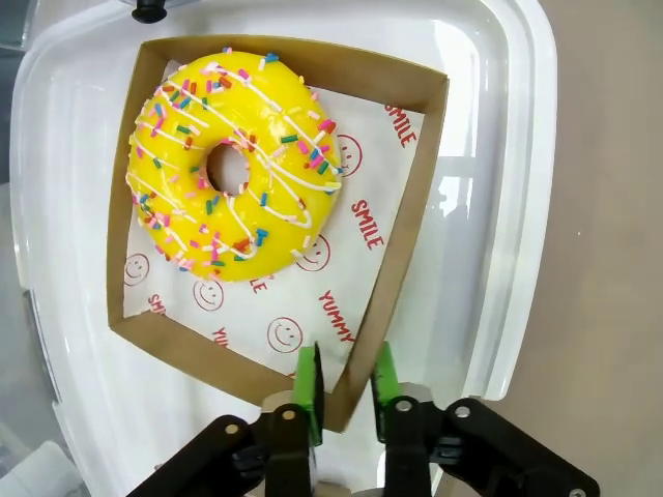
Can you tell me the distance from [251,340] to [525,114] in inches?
6.25

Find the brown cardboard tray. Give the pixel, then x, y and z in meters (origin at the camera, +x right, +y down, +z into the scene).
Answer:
(399,238), at (0.026, -0.006, 0.140)

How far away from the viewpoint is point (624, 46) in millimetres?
113

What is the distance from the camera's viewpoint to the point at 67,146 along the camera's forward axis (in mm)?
191

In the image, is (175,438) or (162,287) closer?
(162,287)

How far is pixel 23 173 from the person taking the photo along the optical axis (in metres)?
0.188

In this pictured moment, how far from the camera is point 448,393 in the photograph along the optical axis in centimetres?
15.6

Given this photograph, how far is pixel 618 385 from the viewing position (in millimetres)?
148

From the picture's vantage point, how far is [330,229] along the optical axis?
16.0 centimetres

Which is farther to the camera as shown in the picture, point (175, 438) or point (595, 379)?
point (175, 438)

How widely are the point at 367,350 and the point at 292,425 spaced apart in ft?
0.171

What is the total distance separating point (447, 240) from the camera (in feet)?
0.489

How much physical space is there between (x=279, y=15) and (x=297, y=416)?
0.157 m

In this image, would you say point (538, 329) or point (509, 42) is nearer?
point (509, 42)

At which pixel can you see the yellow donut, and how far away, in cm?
[233, 167], 15.9 cm

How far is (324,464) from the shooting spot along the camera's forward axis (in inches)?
7.62

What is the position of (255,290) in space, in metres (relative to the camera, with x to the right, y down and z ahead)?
(-0.036, 0.017, 0.176)

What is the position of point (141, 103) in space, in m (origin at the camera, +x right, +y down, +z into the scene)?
(-0.087, -0.069, 0.147)

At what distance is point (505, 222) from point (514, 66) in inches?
2.23
